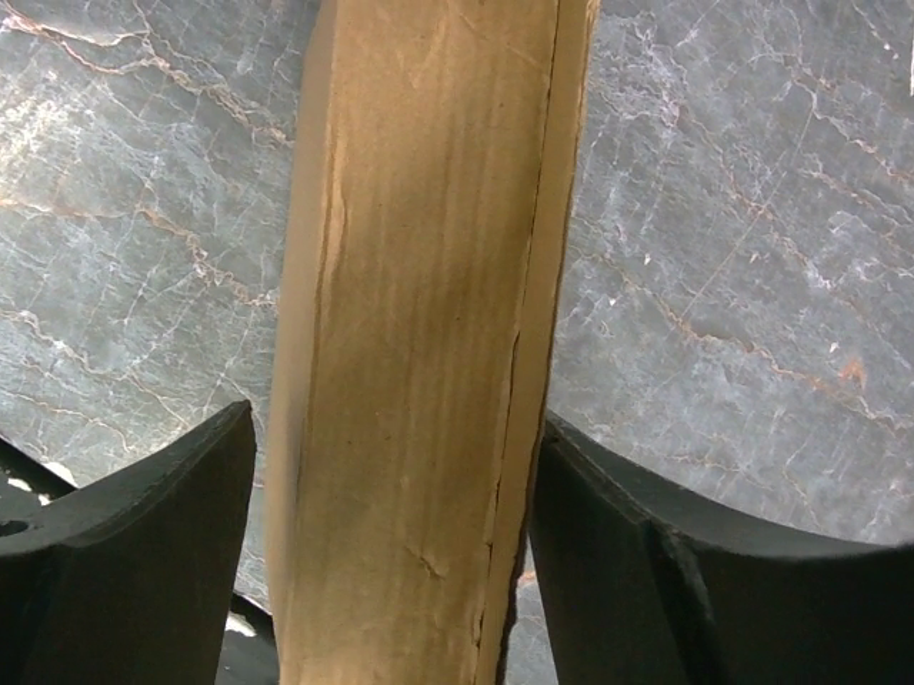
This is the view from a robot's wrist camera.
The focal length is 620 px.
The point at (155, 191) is 0.0 centimetres above the floor.
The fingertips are 9.0 centimetres off the floor.
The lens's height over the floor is 22.8 centimetres.
